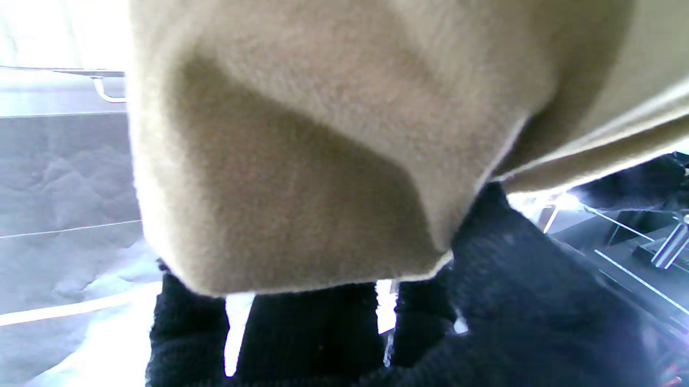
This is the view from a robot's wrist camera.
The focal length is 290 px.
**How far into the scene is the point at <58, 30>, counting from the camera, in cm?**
The distance between the lens and the point at <58, 30> is 36.5 cm.

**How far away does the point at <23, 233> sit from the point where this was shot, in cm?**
The camera sees the point at <23, 233> at a depth of 42.9 cm.

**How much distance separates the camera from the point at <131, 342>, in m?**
The camera is separated from the point at <131, 342> by 0.582 m.

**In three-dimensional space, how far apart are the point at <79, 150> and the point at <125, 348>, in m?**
The point at <79, 150> and the point at <125, 348> are 0.407 m apart.

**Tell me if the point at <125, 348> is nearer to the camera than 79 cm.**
Yes.

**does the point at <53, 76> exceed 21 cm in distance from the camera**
Yes.

